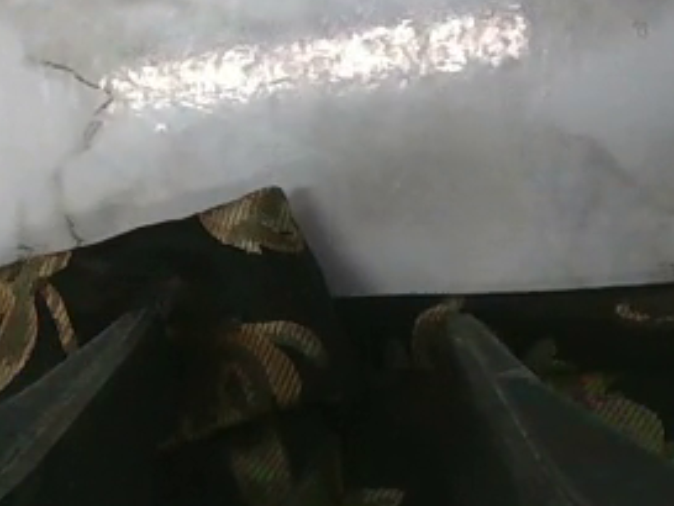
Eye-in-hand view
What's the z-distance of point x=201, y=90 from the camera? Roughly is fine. 16 centimeters
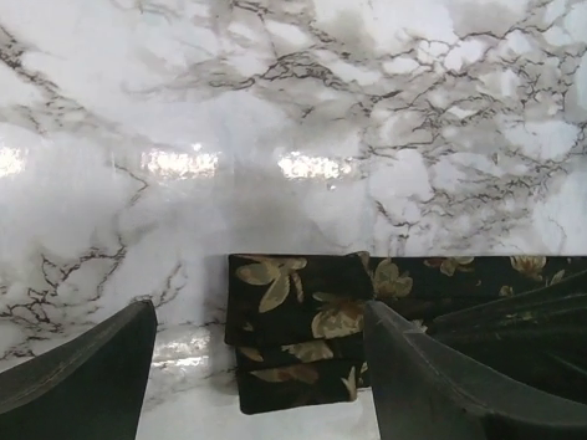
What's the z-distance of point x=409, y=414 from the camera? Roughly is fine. 10 centimeters
